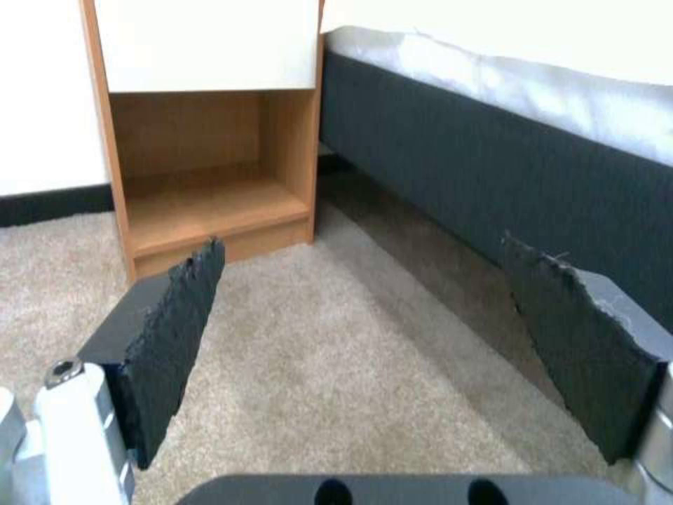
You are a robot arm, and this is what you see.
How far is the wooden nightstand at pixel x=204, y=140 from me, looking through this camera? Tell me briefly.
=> Roughly 891 mm.
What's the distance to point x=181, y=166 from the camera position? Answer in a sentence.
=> That's 884 mm.
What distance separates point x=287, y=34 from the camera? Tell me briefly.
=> Estimated at 616 mm.
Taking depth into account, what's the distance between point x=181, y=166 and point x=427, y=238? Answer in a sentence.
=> It comes to 655 mm.
